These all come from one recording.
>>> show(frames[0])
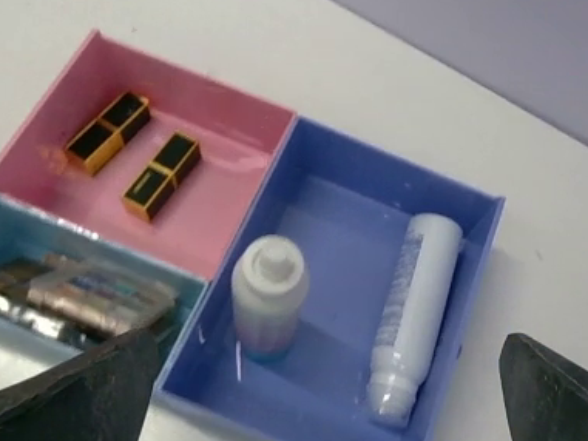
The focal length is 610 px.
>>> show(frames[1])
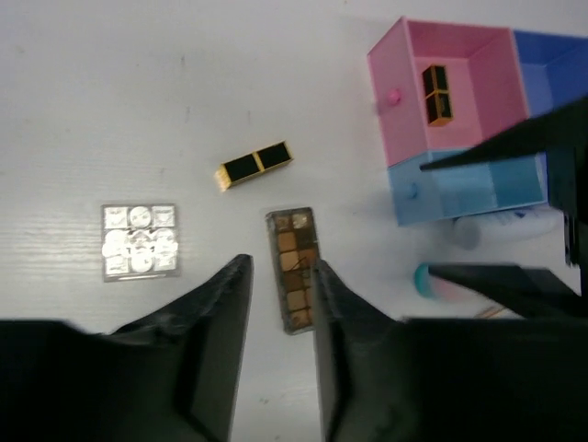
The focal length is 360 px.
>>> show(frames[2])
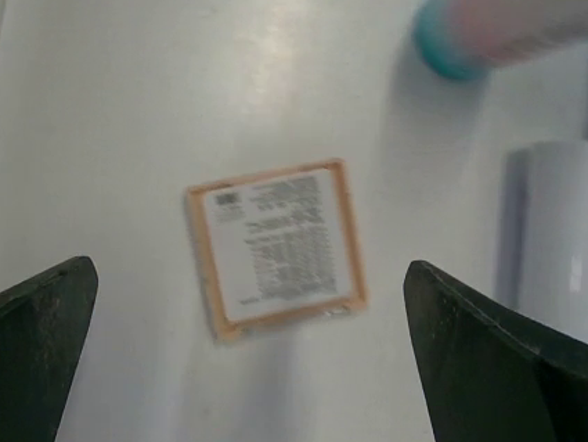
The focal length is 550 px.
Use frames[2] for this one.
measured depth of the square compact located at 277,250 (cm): 24.7
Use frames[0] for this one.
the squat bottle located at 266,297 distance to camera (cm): 32.6
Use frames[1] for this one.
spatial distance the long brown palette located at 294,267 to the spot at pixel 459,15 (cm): 44.5
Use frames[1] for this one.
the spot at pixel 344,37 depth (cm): 44.5
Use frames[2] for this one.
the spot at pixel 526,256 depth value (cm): 25.1
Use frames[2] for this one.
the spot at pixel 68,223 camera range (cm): 23.1
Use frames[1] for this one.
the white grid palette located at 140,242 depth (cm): 33.6
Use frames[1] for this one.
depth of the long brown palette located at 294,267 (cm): 38.4
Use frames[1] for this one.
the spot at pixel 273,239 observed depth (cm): 37.9
